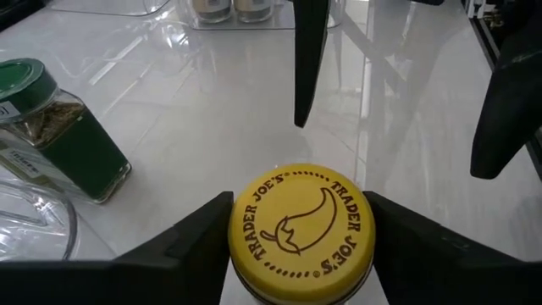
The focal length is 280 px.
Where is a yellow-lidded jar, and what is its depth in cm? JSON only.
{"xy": [301, 232], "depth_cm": 8.4}
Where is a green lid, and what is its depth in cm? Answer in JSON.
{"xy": [27, 81], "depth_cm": 15.5}
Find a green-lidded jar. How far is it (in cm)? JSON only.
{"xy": [61, 153], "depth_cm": 18.0}
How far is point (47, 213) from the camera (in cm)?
22.3
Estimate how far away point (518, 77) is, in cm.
11.0
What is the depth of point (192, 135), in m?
0.273
